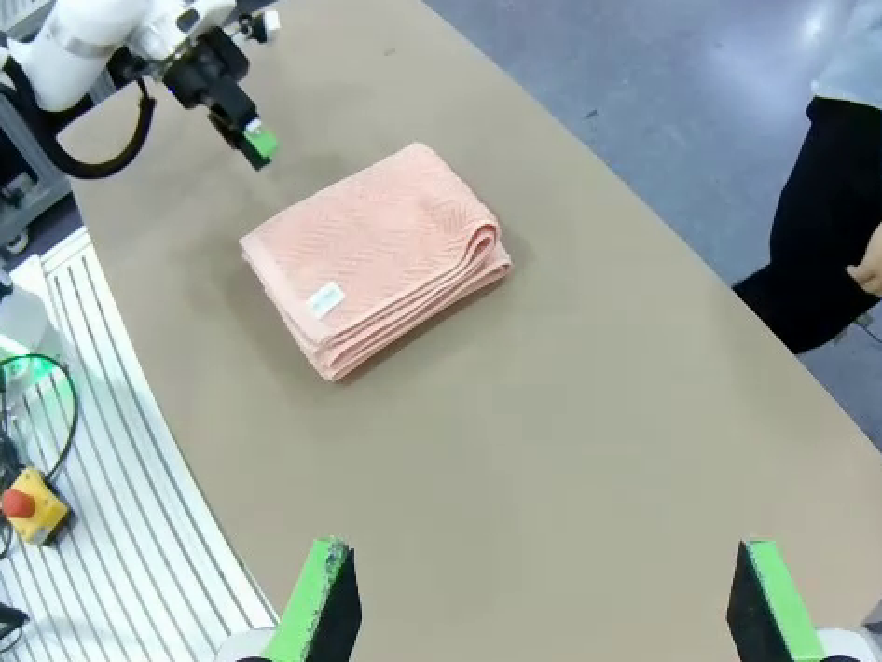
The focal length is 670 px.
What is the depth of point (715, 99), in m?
2.02
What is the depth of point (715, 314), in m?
0.73
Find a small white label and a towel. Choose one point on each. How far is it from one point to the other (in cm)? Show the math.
Small white label: pixel (329, 297), depth ≈ 66.9 cm
Towel: pixel (386, 247), depth ≈ 69.5 cm
Gap across the image ≈ 7.8 cm
Depth gap = 69.5 − 66.9 = 2.6 cm
Total distance = √(gap across the image² + depth gap²) = √(7.8² + 2.6²) = 8.2 cm
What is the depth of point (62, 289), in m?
0.90
